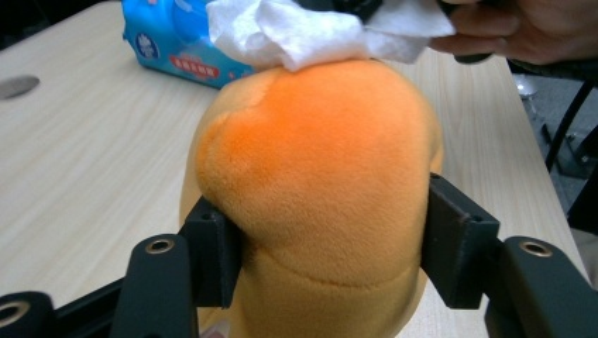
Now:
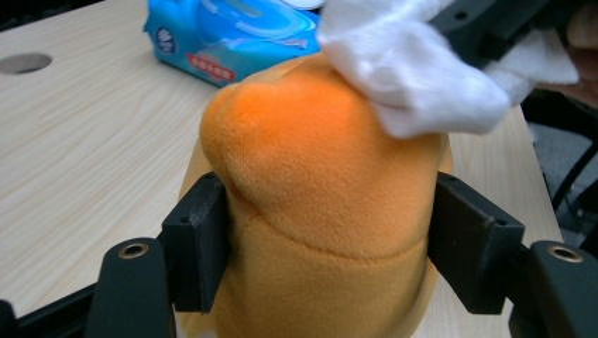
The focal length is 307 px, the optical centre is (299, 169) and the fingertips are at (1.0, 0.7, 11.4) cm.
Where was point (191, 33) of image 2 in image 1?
[169, 35]
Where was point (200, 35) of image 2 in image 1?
[179, 36]
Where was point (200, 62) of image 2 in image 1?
[183, 63]
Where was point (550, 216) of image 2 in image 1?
[544, 176]
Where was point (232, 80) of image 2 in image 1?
[216, 77]
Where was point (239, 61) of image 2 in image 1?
[220, 56]
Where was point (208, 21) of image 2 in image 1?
[184, 21]
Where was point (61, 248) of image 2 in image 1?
[78, 259]
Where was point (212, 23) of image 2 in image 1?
[188, 22]
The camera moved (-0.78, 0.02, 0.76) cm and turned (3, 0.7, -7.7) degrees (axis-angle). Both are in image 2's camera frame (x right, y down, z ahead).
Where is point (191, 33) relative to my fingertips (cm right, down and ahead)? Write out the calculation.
Match in image 1: (169, 35)
Lens distortion: small
With the camera's turn undone = (169, 35) rotated by (-3, -0.7, 7.7) degrees = (185, 37)
Parallax in x = 185 - 191 = -6 px, too small to triangulate
Estimated depth ≈ 28.9 cm
Right of the camera ≈ -10.2 cm
Down from the camera ≈ -13.0 cm
Offset = (right, down, depth) - fingertips = (-10.2, -13.0, 28.9) - (1.0, 0.7, 11.4) = (-11.2, -13.7, 17.5) cm
Between the fingers? no
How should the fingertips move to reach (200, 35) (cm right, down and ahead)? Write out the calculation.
Match in image 1: (179, 36)
Lens distortion: small
With the camera's turn undone = (179, 36) rotated by (-3, -0.7, 7.7) degrees = (195, 39)
Parallax in x = 195 - 200 = -5 px, too small to triangulate
Estimated depth ≈ 28.3 cm
Right of the camera = (x - centre x) × depth / focal length = (200 - 299) × 28.3 / 307 = -9.1 cm
Down from the camera = (y - centre y) × depth / focal length = (35 - 169) × 28.3 / 307 = -12.4 cm
Offset = (right, down, depth) - fingertips = (-9.1, -12.4, 28.3) - (1.0, 0.7, 11.4) = (-10.1, -13.1, 16.9) cm
Between the fingers? no
